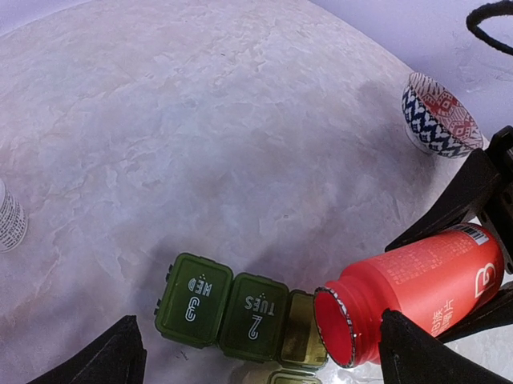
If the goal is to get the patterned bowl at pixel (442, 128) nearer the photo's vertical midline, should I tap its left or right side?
right
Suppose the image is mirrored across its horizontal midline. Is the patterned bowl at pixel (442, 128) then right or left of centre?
right
